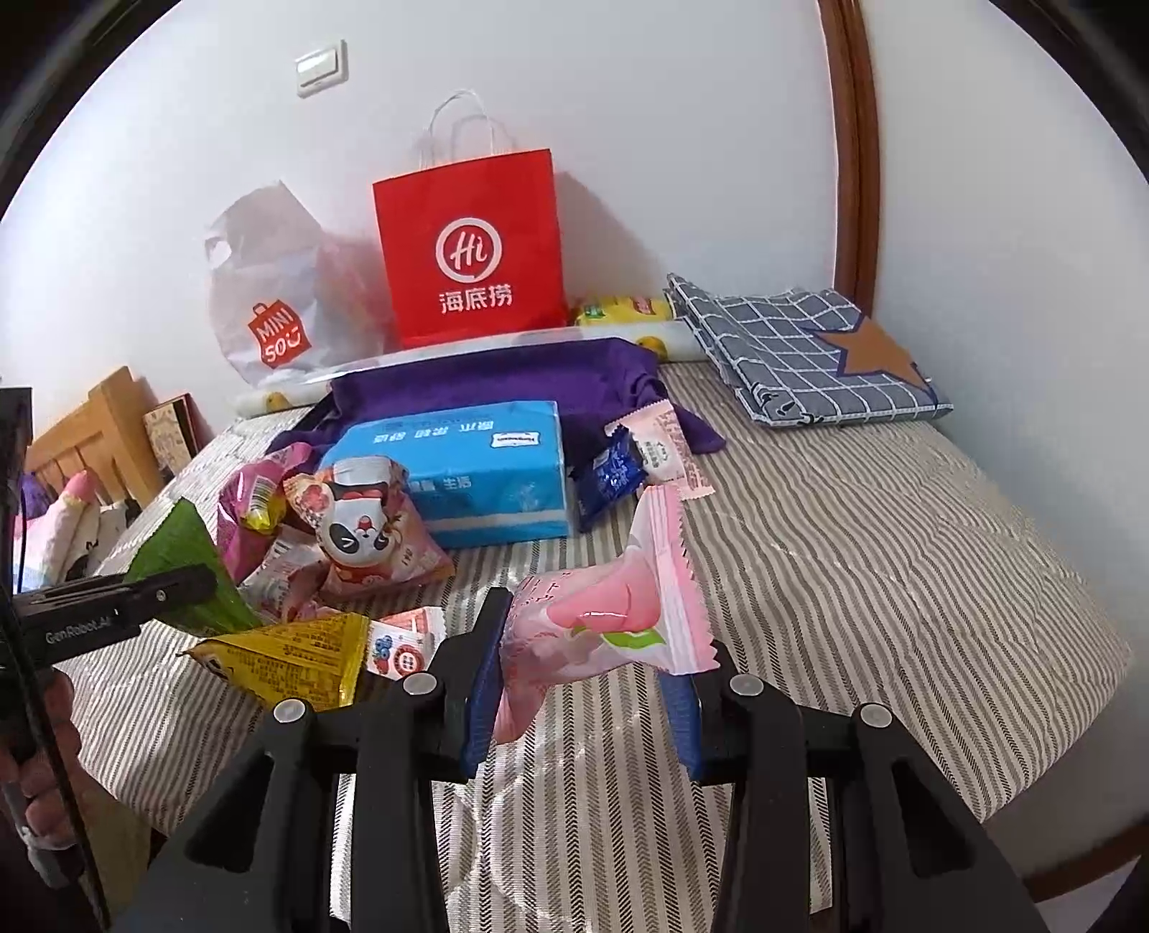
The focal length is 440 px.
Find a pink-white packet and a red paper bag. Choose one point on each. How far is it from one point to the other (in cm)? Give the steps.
Pink-white packet: pixel (663, 448), depth ≈ 29.2 cm
Red paper bag: pixel (471, 251), depth ≈ 47.1 cm
Offset in the image plane ≈ 32.2 cm
Depth offset = 47.1 - 29.2 = 17.9 cm
Total distance = √(offset in the image plane² + depth offset²) = √(32.2² + 17.9²) = 36.8 cm
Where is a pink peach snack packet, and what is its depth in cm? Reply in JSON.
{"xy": [611, 611], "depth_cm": 9.7}
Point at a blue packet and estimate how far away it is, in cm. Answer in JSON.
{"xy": [611, 473], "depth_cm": 26.8}
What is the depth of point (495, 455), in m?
0.232
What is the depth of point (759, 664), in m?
0.178
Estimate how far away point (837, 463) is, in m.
0.307
